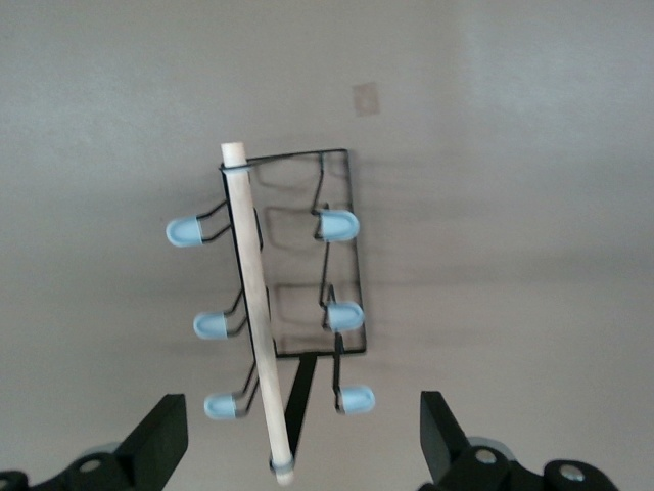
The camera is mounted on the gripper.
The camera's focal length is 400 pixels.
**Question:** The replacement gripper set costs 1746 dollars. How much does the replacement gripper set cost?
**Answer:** 1746 dollars

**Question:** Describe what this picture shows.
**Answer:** A black wire rack with light blue tips and a white rod lies on a plain pale surface, with two black gripper fingers at the bottom edge.

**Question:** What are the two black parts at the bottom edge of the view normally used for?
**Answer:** Gripping and picking up objects

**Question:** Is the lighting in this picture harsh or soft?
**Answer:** The lighting is fairly soft, with faint blurred shadows on the surface.

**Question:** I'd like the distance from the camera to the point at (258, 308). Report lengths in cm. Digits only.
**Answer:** 26.1

